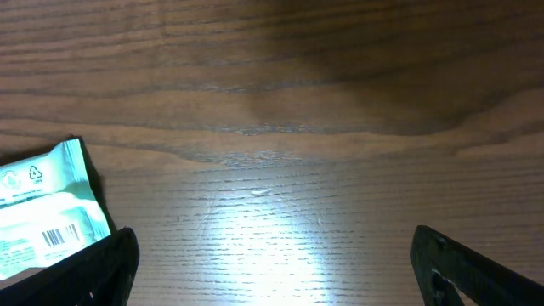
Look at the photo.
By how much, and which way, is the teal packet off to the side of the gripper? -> 14.4 centimeters left
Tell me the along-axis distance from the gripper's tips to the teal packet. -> ~7.3 centimeters
